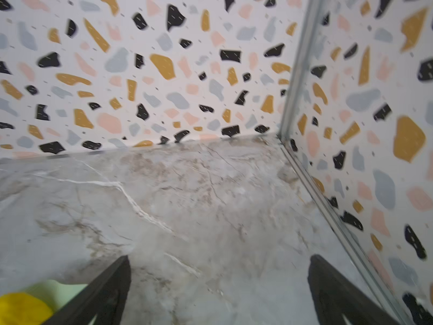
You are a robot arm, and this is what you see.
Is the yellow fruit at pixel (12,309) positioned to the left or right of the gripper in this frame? left
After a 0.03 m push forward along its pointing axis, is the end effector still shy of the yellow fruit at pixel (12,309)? yes
